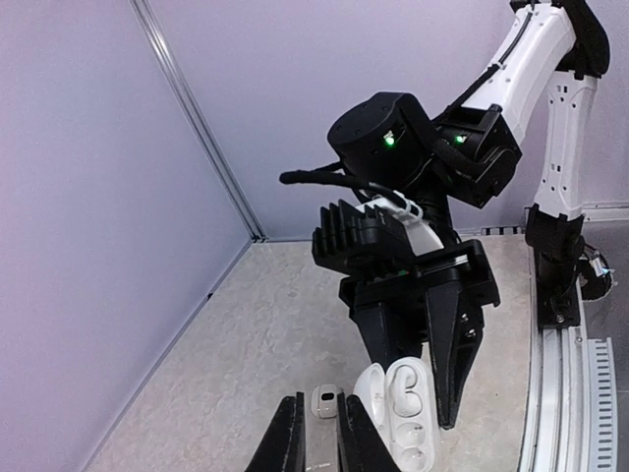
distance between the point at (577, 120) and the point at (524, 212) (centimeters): 37
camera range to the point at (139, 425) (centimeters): 56
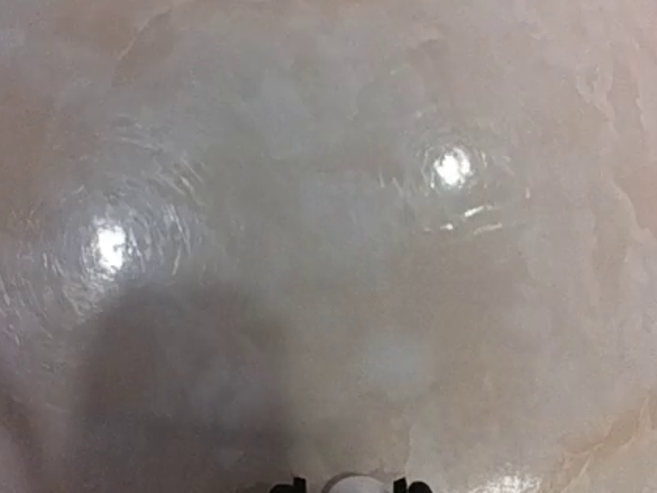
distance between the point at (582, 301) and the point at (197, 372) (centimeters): 9
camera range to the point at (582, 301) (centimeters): 13
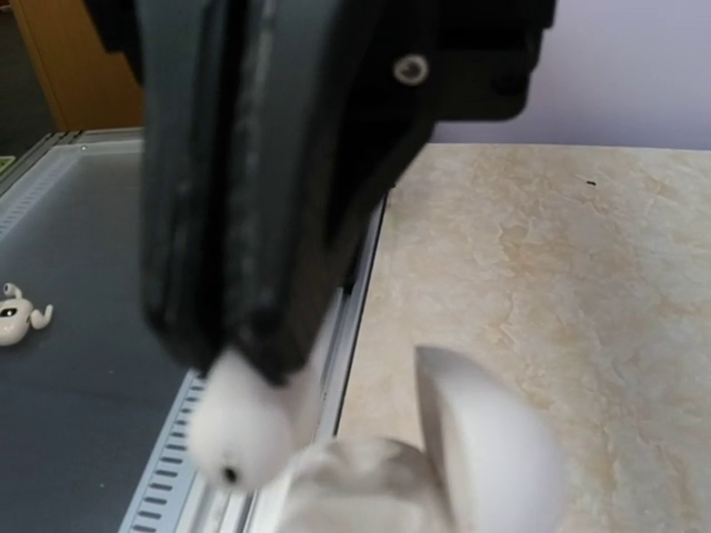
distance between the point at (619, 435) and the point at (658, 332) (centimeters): 11
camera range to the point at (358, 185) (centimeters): 9
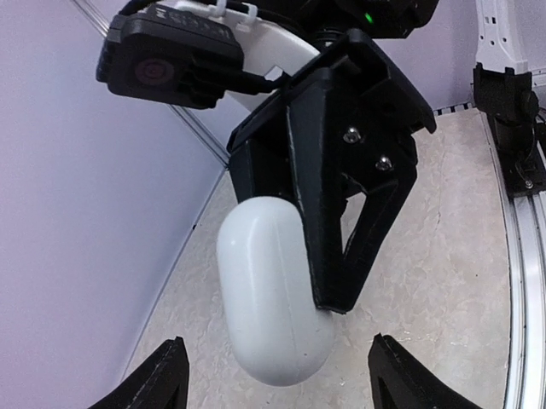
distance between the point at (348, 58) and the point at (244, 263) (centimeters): 9
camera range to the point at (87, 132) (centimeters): 63
